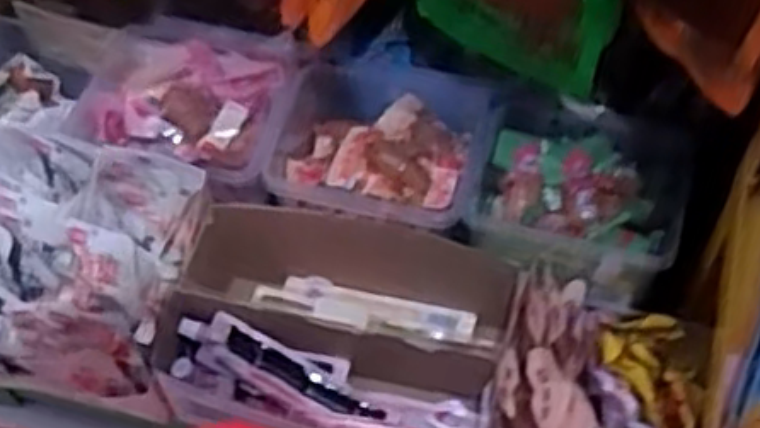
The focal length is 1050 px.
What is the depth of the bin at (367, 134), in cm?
104.4
